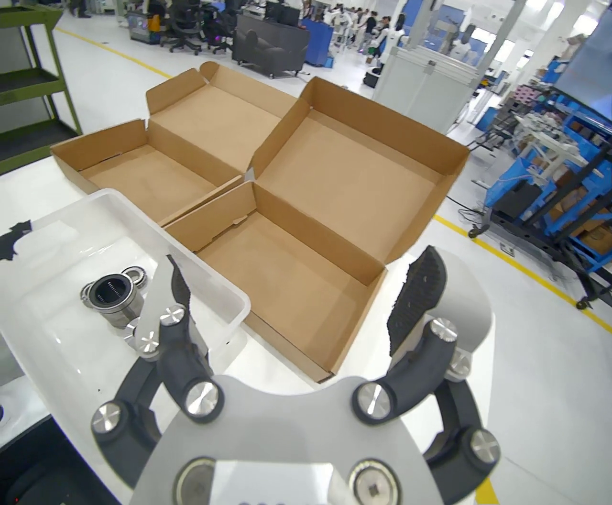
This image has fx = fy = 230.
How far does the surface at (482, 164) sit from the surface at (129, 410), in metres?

About 3.658 m, straight-line.

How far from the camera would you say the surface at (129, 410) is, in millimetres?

The camera is 63 mm from the surface at (129, 410).

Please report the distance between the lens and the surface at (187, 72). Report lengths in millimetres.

About 565 mm.

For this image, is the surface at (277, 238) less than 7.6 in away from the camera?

nope

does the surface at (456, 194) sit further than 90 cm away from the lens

yep

